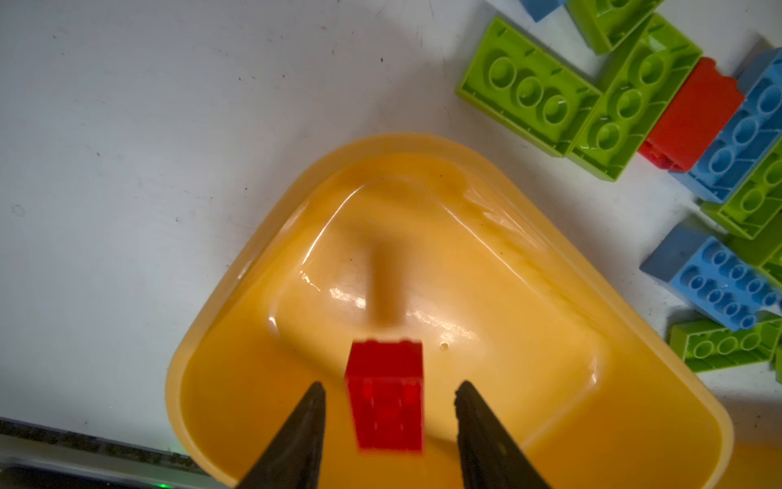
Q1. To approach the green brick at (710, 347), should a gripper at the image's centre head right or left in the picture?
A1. right

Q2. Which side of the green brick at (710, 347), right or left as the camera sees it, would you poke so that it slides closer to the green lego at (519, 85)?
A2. right

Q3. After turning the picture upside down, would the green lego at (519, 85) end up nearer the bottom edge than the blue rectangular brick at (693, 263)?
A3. yes

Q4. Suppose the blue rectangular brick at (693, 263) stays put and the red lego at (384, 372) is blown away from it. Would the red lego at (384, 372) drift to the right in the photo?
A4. no

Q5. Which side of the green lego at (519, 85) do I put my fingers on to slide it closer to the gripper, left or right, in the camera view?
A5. right

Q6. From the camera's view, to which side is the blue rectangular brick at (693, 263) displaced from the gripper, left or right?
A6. right

